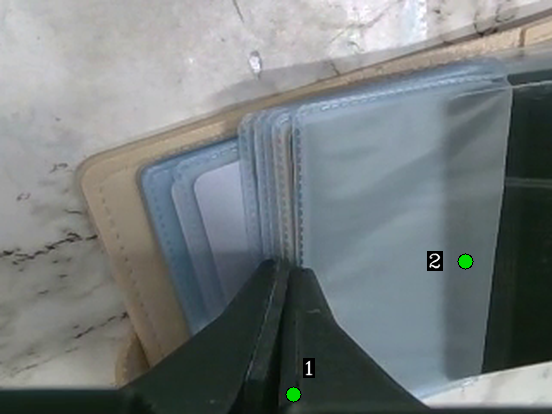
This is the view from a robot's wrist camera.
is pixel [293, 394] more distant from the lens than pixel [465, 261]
Nope.
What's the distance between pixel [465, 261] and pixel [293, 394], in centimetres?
9.8 cm.
